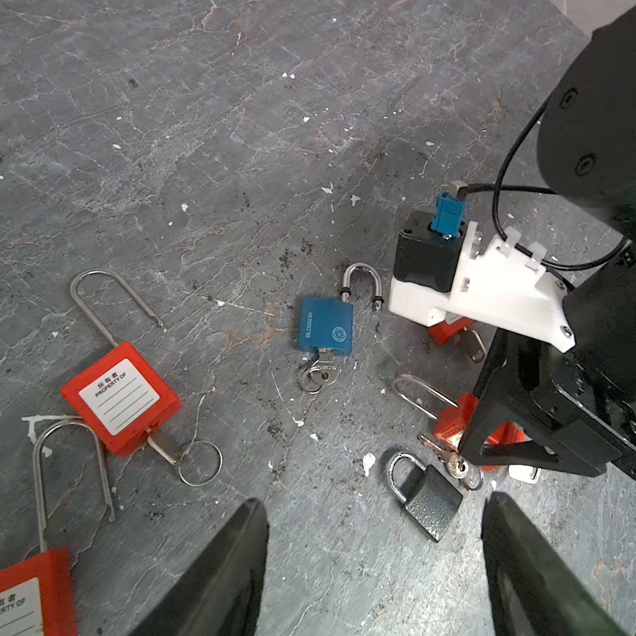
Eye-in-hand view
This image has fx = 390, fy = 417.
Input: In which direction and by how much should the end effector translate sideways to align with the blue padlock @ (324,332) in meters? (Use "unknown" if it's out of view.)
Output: It comes to 0.032 metres left.
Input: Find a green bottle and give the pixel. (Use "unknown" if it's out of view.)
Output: unknown
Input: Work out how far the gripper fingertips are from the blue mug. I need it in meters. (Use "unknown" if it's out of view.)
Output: unknown
